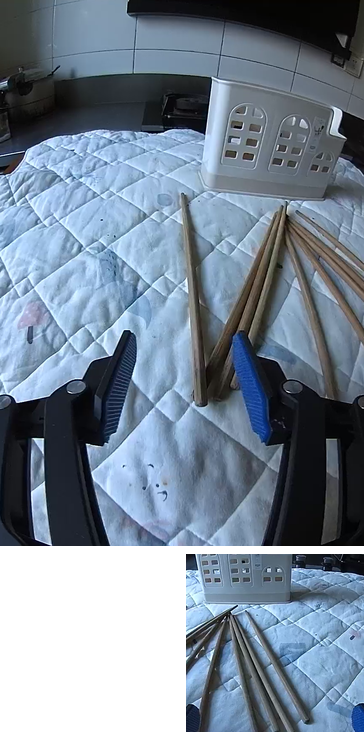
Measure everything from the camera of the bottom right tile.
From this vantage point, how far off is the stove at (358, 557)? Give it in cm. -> About 73.0 centimetres.
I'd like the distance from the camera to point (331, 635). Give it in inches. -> Around 11.6 inches.
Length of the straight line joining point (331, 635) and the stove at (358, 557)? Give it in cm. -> About 63.8 centimetres, straight-line.
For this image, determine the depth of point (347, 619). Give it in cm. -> 33.4 centimetres from the camera.
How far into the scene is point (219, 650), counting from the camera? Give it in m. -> About 0.268 metres from the camera.
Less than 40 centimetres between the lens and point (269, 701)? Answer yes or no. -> Yes.
